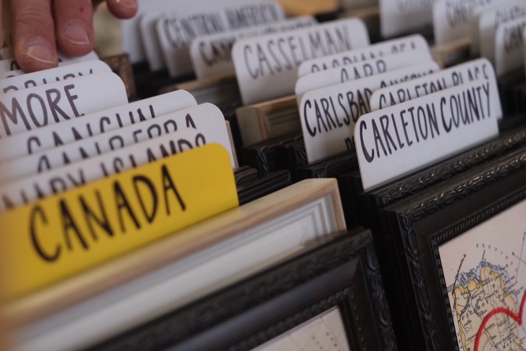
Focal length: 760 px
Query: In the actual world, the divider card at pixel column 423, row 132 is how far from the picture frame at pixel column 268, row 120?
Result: I'd say 10 cm.
